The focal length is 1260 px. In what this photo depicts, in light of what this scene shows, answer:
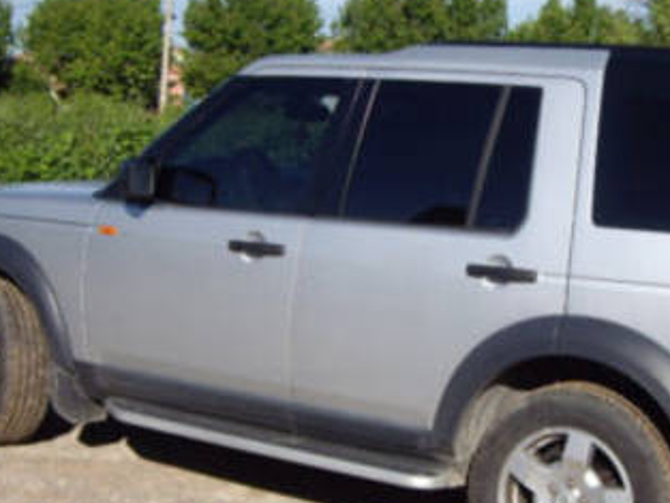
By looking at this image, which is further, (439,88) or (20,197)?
(20,197)

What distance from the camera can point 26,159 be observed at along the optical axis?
16165 mm

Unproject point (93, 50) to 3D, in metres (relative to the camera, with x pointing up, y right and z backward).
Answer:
(11.56, -13.82, -73.86)

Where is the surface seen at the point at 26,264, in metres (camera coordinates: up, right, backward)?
(-0.06, -1.44, -6.04)

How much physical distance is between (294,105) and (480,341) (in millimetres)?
1443

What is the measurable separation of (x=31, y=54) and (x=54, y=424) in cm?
7320

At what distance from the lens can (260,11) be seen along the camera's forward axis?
67.9 metres

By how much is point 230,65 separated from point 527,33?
16.5 metres

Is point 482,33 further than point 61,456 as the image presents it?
Yes

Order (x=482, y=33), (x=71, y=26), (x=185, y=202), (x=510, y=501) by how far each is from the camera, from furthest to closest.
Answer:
1. (x=71, y=26)
2. (x=482, y=33)
3. (x=185, y=202)
4. (x=510, y=501)

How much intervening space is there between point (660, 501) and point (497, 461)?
0.63 metres

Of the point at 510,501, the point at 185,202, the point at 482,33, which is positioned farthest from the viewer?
the point at 482,33

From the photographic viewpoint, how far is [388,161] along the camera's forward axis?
4960mm

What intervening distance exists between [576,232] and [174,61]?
7193cm

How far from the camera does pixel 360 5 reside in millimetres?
63750

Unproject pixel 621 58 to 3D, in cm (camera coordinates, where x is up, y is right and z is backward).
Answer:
(70, 104, -451)

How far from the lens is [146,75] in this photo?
75.1 m

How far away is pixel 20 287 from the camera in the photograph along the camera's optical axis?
6.13m

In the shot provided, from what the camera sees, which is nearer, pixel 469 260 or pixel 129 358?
pixel 469 260

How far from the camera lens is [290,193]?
5.22 m

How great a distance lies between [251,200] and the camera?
5.36 metres

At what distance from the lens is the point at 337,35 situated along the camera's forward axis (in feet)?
223

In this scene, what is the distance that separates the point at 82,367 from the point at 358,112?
1.81 metres
